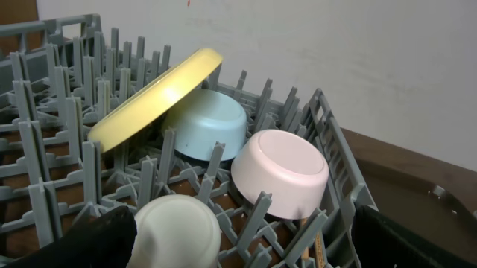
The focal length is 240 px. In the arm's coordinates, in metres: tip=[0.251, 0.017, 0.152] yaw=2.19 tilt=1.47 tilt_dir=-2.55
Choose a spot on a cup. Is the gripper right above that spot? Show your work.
Cup: at (179, 231)
Going straight down, the gripper lands: below the picture
Error right in the picture ≈ -0.020 m
Error up in the picture ≈ 0.031 m
Picture right, in the arm's axes = (cos(yaw), sin(yaw)) = (cos(2.19), sin(2.19)) = (-0.580, 0.814)
Picture up, in the arm's axes = (-sin(yaw), cos(yaw)) = (-0.814, -0.580)
Move = error right × picture right + error up × picture up = -0.020 × (-0.580, 0.814) + 0.031 × (-0.814, -0.580) = (-0.014, -0.034) m
Goal = tip + move = (0.251, 0.017) + (-0.014, -0.034) = (0.237, -0.017) m
Length of the move = √((-0.014)² + (-0.034)²) = 0.037 m
Lined up (within 0.02 m)? 0.037 ≥ 0.02, so no
